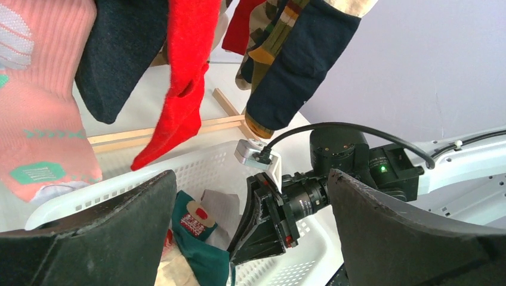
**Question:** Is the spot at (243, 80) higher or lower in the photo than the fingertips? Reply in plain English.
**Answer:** The spot at (243, 80) is higher in the photo.

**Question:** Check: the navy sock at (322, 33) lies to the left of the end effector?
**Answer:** no

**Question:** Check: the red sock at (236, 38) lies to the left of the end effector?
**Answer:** yes

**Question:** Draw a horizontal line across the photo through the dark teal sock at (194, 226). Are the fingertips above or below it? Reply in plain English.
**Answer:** The fingertips appear above the dark teal sock at (194, 226) in the photo.

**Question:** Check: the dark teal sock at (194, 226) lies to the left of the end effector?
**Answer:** yes

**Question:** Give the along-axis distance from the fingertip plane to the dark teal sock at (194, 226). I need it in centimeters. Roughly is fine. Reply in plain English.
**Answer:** The gripper's remaining advance to be level with the dark teal sock at (194, 226) is 8 cm.

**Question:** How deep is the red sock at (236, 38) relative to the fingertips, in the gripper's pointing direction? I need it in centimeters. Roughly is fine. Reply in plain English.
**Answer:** Along the gripper's pointing direction, the red sock at (236, 38) lies ahead of the fingertips by 41 cm.

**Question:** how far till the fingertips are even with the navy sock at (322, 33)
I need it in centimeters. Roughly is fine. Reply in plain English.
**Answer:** The along-axis distance from the fingertips to the navy sock at (322, 33) works out to 22 cm.

